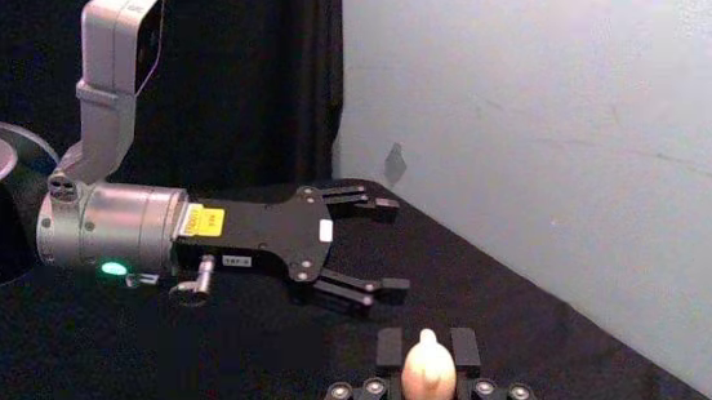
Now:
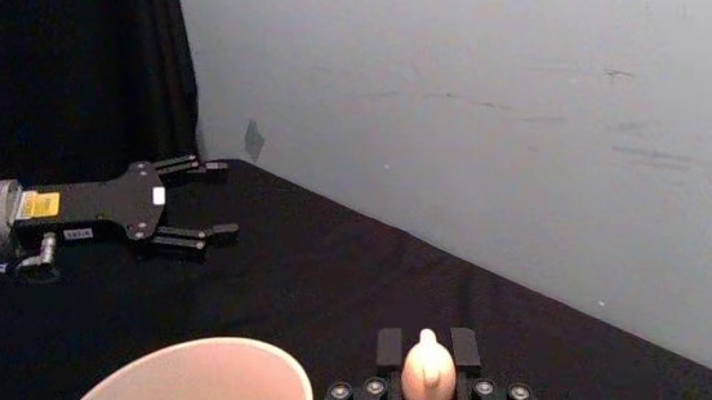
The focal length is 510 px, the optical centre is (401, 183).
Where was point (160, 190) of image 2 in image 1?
[327, 224]
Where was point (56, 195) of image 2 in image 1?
[220, 213]
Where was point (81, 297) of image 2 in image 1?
[214, 312]
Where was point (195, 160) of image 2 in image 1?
[364, 193]
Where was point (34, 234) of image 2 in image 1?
[193, 253]
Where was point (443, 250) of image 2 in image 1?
[615, 338]
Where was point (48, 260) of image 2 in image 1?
[204, 288]
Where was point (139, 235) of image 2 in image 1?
[303, 277]
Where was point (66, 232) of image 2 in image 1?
[225, 258]
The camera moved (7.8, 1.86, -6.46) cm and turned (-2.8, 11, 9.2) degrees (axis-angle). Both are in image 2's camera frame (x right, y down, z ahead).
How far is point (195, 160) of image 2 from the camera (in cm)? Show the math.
Match in image 1: (364, 193)
Lens distortion: small
Without the rotation = (364, 193) rotated by (2.8, -11, -9.2) degrees = (263, 182)
Disparity in x = 263 - 195 = 68 px
Pixels from centre = 263 - 401 = -138 px
Depth = (focal length · move right - pixels from centre · move ahead) / disparity = (510 · 7.8 - (-138) · (-6.46)) / 68 = (3978 - 891.48) / 68 = 3086.52 / 68 = 45.4 cm
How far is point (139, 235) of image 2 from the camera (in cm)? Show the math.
Match in image 1: (303, 277)
Lens distortion: small
Without the rotation = (303, 277) rotated by (2.8, -11, -9.2) degrees = (214, 279)
Disparity in x = 214 - 139 = 75 px
Pixels from centre = 214 - 401 = -187 px
Depth = (focal length · move right - pixels from centre · move ahead) / disparity = (510 · 7.8 - (-187) · (-6.46)) / 75 = (3978 - 1208.02) / 75 = 2769.98 / 75 = 36.9 cm
